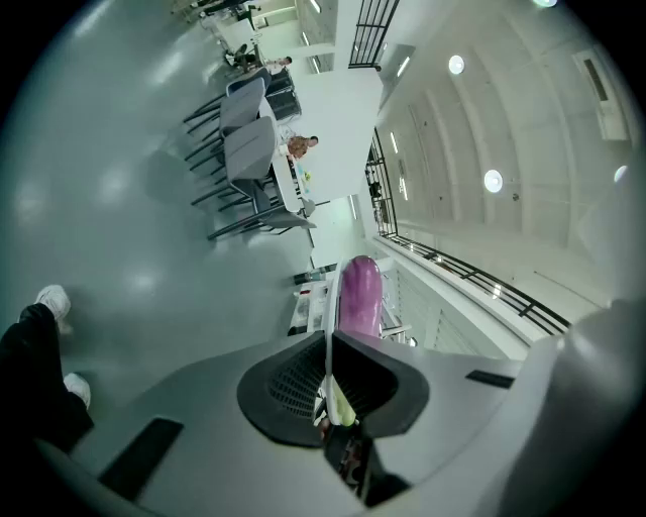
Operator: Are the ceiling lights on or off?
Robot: The ceiling lights are on.
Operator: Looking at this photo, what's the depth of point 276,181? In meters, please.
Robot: Approximately 1.05 m.
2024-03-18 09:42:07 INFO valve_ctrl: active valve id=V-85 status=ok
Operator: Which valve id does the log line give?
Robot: The log line gives the valve id V-85.
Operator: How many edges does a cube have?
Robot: A cube has 12 edges.
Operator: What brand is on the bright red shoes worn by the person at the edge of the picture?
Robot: The shoes are white, not red.
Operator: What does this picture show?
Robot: A sideways fisheye view from a gripper with black fingers and a shiny purple eggplant-like object near them, in a large white room with a grey floor, chairs at a table and a few people.
